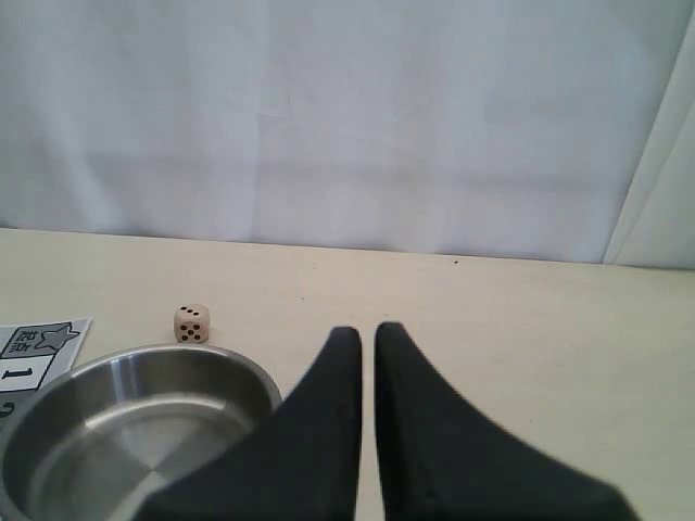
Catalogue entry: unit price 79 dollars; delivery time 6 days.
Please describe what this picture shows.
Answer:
A metal bowl, a small wooden die and a partly visible printed sheet rest on a pale tabletop before a white curtain, with two dark gripper fingers in the foreground.
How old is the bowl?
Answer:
The photo cannot show that.
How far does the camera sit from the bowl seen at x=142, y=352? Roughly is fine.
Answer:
approx. 17 in
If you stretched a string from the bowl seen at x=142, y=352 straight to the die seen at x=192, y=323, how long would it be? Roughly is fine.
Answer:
approx. 3 in
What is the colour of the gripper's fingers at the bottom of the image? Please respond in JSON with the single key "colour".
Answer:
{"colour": "black"}
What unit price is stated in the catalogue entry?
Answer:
79 dollars
